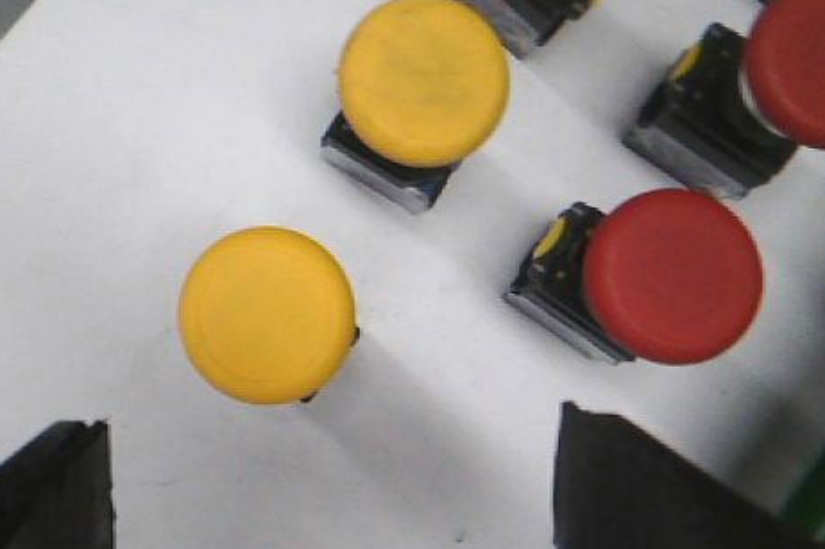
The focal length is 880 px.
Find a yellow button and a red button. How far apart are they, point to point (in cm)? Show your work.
Yellow button: pixel (425, 74), depth ≈ 19.1 cm
Red button: pixel (675, 279), depth ≈ 19.0 cm
Difference across the image ≈ 7.0 cm
Depth difference = 19.1 - 19.0 = 0.1 cm
Total distance = sqrt(difference across the image^2 + depth difference^2) = sqrt(7.0^2 + 0.1^2) = 7.0 cm
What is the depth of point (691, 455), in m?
0.260
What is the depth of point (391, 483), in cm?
25.7
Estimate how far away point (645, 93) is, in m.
0.268
